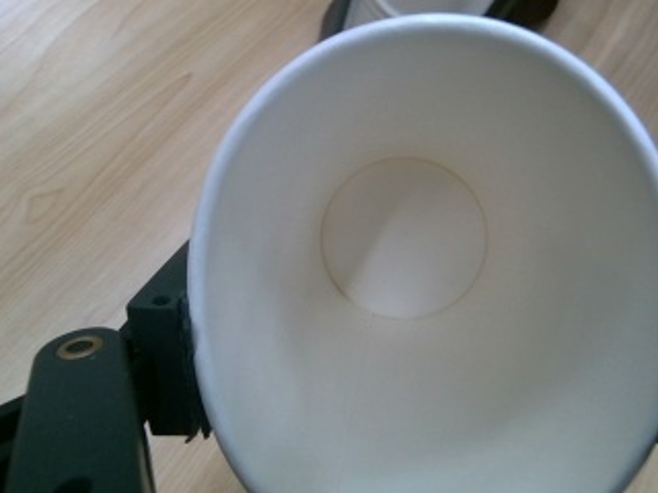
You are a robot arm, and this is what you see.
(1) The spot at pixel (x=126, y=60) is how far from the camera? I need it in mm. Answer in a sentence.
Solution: In camera coordinates, the spot at pixel (x=126, y=60) has a depth of 249 millimetres.
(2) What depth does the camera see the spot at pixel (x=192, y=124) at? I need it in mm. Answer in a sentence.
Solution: The camera sees the spot at pixel (x=192, y=124) at a depth of 242 millimetres.
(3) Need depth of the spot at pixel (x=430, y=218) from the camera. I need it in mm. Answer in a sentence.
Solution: The camera is separated from the spot at pixel (x=430, y=218) by 134 millimetres.
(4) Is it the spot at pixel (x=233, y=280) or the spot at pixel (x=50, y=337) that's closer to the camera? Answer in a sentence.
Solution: For the spot at pixel (x=233, y=280) versus the spot at pixel (x=50, y=337), closer to the camera is the spot at pixel (x=233, y=280).
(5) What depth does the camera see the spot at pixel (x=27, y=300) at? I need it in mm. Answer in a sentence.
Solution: In camera coordinates, the spot at pixel (x=27, y=300) has a depth of 203 millimetres.
